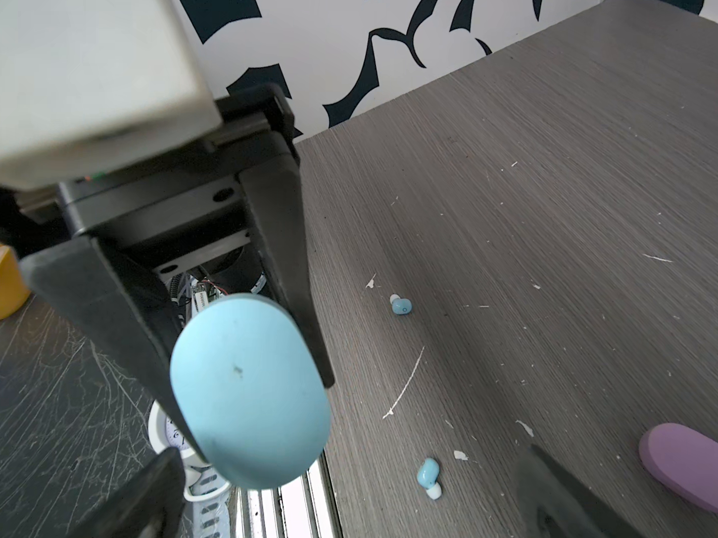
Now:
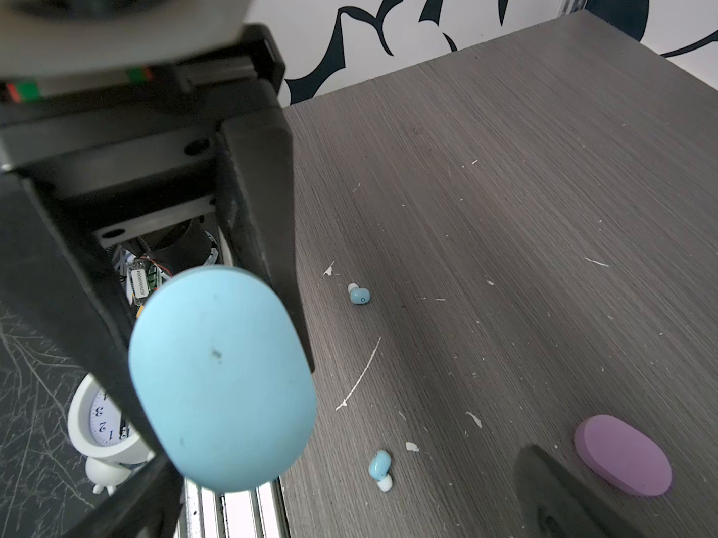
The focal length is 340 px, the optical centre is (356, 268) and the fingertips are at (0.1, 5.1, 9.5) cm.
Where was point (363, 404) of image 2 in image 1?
[409, 412]
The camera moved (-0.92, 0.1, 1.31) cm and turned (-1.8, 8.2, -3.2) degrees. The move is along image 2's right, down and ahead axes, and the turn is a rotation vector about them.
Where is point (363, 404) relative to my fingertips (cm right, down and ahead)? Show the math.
Same point in image 1: (409, 412)
Lens distortion: small, but non-square pixels can throw off triangulation
Estimated depth ≈ 31.4 cm
Right of the camera ≈ 0.6 cm
Down from the camera ≈ 11.7 cm
From the fingertips = (right, down, depth) - fingertips = (0.6, 11.7, 31.4) - (0.1, 5.1, 9.5) = (0.5, 6.6, 21.9) cm
Is that point where the fingertips would close? no
